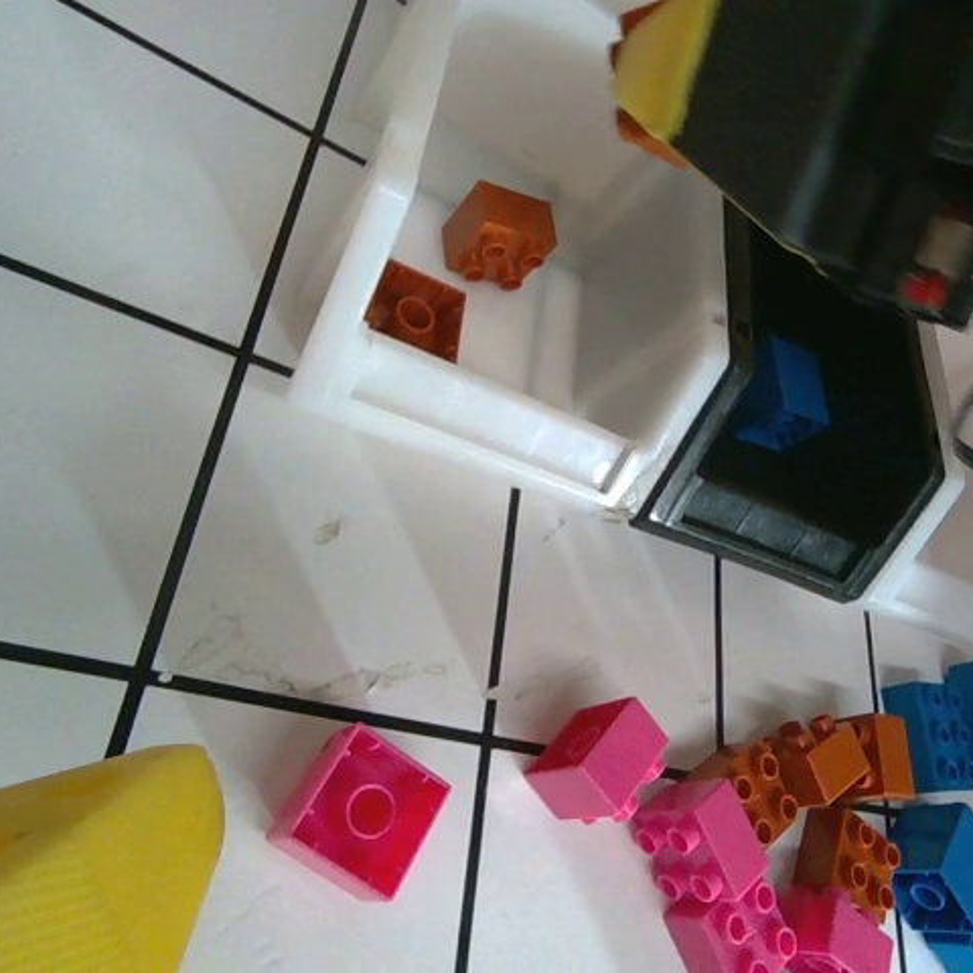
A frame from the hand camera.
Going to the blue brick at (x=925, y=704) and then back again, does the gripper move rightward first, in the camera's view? yes
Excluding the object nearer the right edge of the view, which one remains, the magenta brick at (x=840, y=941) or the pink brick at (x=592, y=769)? the pink brick
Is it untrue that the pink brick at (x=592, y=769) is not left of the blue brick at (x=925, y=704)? yes
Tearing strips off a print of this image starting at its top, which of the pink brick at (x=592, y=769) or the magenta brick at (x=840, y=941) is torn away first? the pink brick
